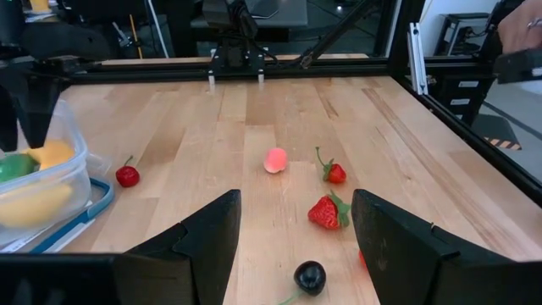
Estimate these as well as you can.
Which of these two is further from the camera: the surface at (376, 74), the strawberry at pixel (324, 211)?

Farther: the surface at (376, 74)

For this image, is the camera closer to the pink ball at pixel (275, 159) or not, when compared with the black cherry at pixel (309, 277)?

no

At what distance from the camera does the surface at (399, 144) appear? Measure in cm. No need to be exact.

Roughly 40 centimeters.

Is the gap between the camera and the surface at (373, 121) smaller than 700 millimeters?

yes

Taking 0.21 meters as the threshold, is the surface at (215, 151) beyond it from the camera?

yes

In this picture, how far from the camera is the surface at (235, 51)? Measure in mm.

Roughly 578 millimeters.

